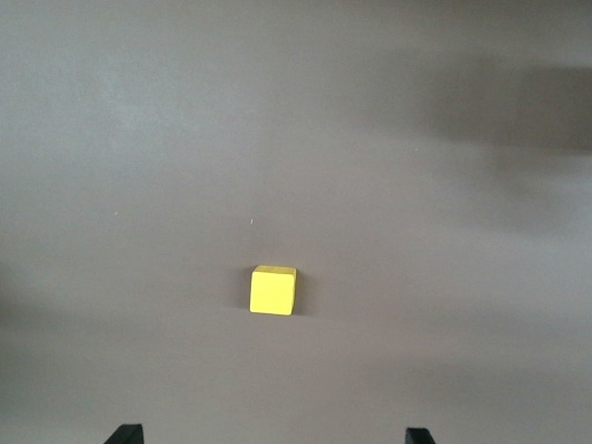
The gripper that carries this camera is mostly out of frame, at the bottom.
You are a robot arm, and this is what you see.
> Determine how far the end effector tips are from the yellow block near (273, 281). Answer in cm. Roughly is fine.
36
